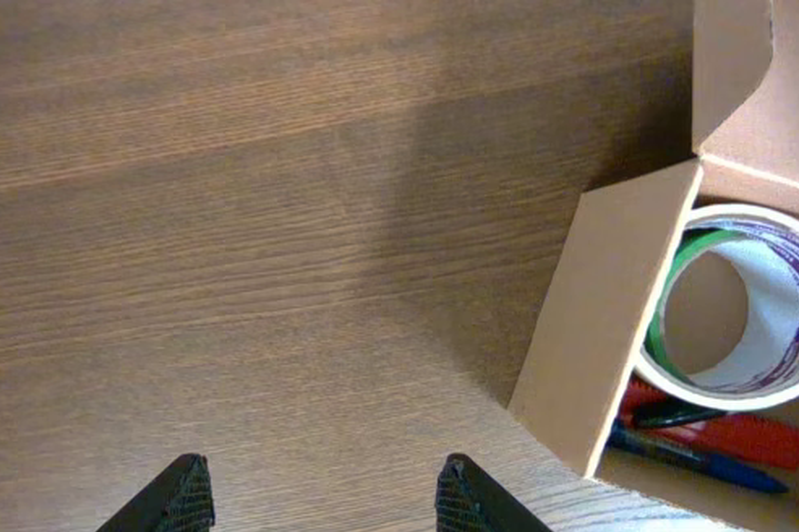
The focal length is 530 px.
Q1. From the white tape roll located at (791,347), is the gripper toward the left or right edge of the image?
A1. left

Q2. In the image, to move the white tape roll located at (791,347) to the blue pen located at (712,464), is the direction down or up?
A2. down

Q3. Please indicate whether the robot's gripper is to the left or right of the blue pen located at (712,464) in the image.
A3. left

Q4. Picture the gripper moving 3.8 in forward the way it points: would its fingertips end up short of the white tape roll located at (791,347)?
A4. yes

